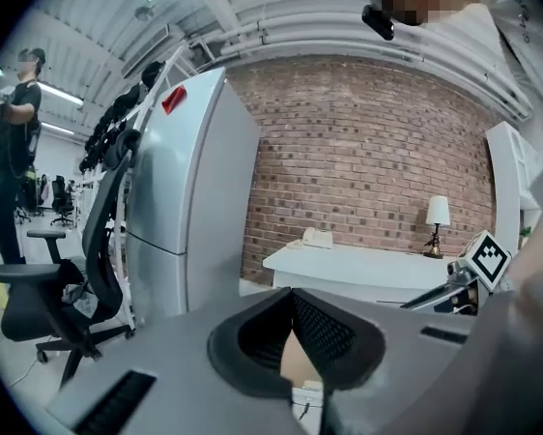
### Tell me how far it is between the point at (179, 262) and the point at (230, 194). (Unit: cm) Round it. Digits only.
43

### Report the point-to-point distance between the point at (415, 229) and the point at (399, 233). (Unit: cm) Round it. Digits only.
13

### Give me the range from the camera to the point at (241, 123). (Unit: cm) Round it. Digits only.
75

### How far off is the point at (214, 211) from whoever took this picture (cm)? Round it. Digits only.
69

